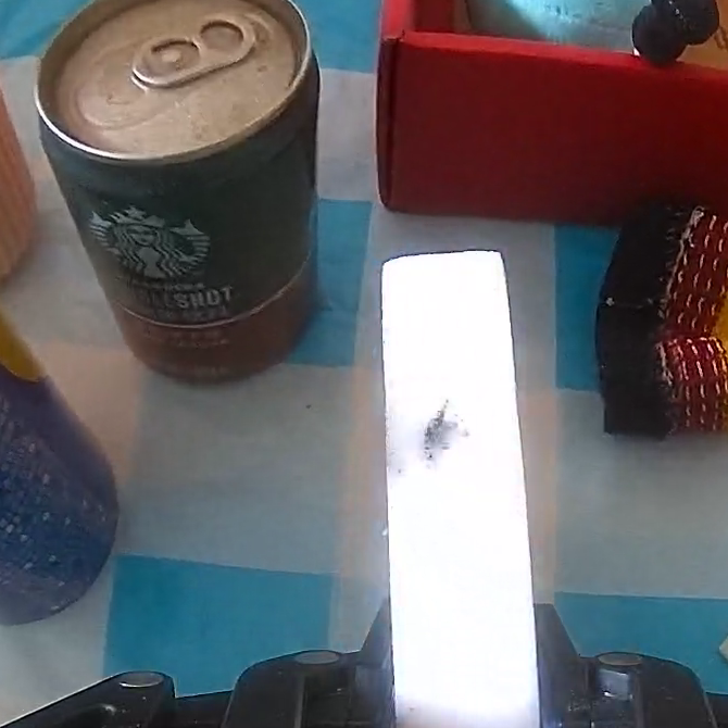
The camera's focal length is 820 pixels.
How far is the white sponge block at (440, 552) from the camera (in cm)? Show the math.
Actual size ≈ 1.9 cm
Opposite edges: (388, 555), (530, 547)
Size in the image = √((530 - 388)² + (555 - 547)²) = 142 px
Distance = focal length · actual size / size in the image = 820 · 1.9 / 142 = 11.0 cm
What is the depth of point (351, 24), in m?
0.256
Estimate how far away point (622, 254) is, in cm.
20.6
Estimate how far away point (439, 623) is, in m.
0.104
